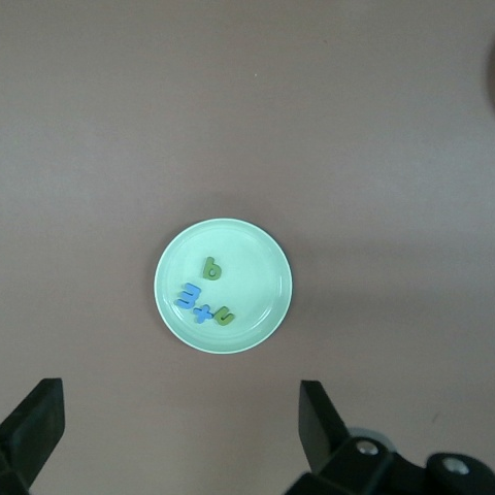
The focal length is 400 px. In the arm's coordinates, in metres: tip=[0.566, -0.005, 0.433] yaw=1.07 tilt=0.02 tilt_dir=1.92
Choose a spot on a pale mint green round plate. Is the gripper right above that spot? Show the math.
Pale mint green round plate: pixel (234, 303)
Going straight down, the gripper lands at: (196, 272)
Offset right in the picture ≈ 0.056 m
Offset up in the picture ≈ -0.049 m
Picture right, in the arm's axes = (cos(yaw), sin(yaw)) = (cos(1.07), sin(1.07)) = (0.480, 0.877)
Picture up, in the arm's axes = (-sin(yaw), cos(yaw)) = (-0.877, 0.480)
Move = offset right × picture right + offset up × picture up = 0.056 × (0.480, 0.877) + (-0.049) × (-0.877, 0.480) = (0.070, 0.026) m
New position = tip + move = (0.566, -0.005) + (0.070, 0.026) = (0.636, 0.021) m
Length of the move = √(0.070² + 0.026²) = 0.075 m
Lined up (within 0.02 m)? 0.075 ≥ 0.02, so no
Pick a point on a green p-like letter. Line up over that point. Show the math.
Green p-like letter: pixel (210, 270)
Going straight down, the gripper lands at: (196, 272)
Offset right in the picture ≈ 0.021 m
Offset up in the picture ≈ 0.003 m
Picture right, in the arm's axes = (cos(yaw), sin(yaw)) = (cos(1.07), sin(1.07)) = (0.480, 0.877)
Picture up, in the arm's axes = (-sin(yaw), cos(yaw)) = (-0.877, 0.480)
Move = offset right × picture right + offset up × picture up = 0.021 × (0.480, 0.877) + 0.003 × (-0.877, 0.480) = (0.007, 0.020) m
New position = tip + move = (0.566, -0.005) + (0.007, 0.020) = (0.573, 0.015) m
Length of the move = √(0.007² + 0.020²) = 0.021 m
Lined up before the move (within 0.02 m)? 0.021 ≥ 0.02, so no
